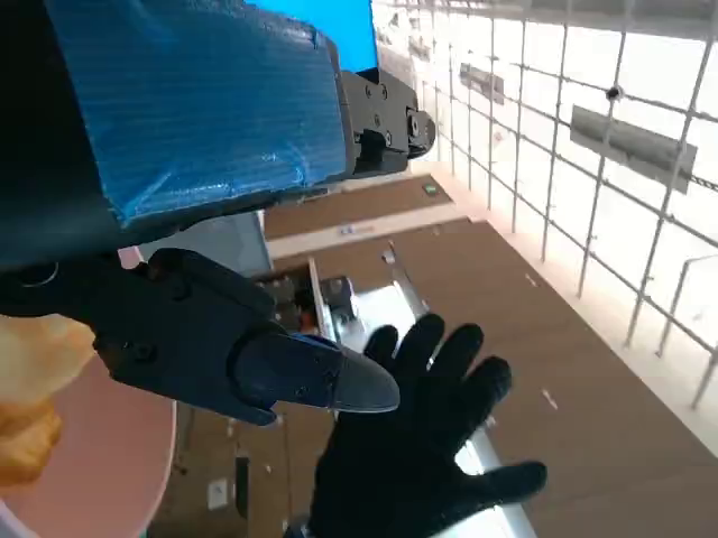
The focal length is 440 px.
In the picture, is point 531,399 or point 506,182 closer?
point 531,399

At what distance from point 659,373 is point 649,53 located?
193.6 cm

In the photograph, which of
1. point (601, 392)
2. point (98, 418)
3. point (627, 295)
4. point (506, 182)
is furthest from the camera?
point (506, 182)

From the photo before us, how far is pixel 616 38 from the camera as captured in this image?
2.79 m

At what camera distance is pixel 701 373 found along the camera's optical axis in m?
2.61

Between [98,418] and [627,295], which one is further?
[627,295]

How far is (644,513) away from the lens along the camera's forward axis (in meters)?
1.93

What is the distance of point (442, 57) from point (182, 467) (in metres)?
4.61

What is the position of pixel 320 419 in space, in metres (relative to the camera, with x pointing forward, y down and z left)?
(2.455, 0.827, 0.208)

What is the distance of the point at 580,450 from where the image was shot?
2.18m

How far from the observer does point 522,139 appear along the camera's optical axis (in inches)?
153.53

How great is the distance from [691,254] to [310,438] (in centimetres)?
251.5

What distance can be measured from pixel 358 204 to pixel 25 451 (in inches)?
172.37

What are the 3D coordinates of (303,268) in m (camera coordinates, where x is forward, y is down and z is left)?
(3.675, -0.029, 0.450)

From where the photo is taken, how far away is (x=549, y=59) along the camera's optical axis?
11.120 feet

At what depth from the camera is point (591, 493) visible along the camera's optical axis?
6.607 ft

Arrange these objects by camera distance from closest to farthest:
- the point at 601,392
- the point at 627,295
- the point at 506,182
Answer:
1. the point at 601,392
2. the point at 627,295
3. the point at 506,182

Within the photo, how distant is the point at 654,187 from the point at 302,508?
2.81m

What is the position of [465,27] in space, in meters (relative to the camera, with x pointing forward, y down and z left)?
(4.321, -2.422, -1.064)

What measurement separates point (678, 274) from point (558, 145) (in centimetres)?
133.7

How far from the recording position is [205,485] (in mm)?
1949

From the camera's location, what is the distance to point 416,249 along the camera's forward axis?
3729 mm

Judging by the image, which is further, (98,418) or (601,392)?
(601,392)
